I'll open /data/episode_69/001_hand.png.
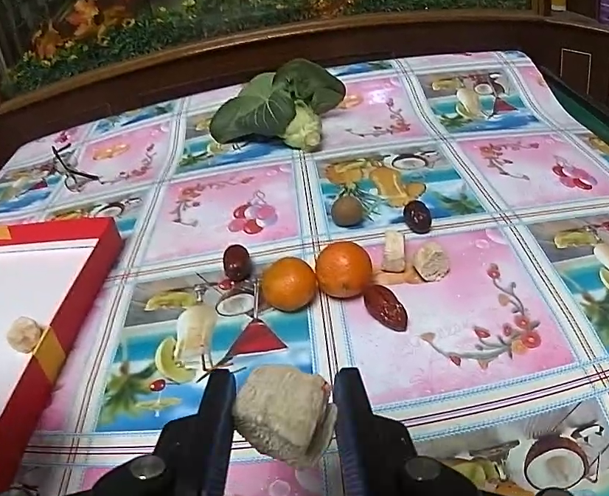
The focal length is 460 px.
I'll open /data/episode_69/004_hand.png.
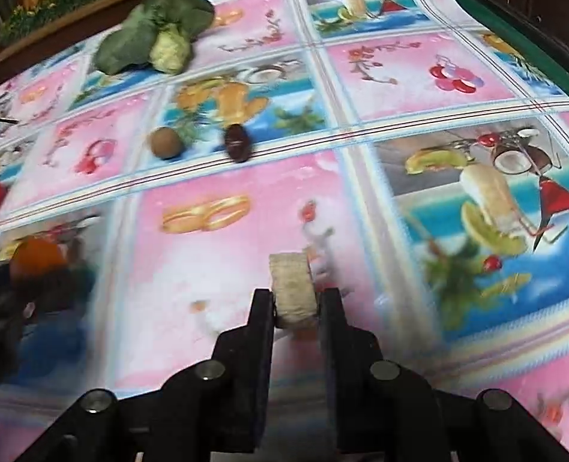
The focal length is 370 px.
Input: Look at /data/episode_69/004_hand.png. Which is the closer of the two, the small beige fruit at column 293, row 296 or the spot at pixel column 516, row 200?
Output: The small beige fruit at column 293, row 296.
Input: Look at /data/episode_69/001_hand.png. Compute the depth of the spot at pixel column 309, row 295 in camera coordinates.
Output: About 0.248 m.
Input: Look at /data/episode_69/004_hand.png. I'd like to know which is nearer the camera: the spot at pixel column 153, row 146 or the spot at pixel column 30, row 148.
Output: The spot at pixel column 153, row 146.
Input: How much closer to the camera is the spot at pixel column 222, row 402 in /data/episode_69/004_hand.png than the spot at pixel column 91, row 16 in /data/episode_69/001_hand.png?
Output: 0.988 m.
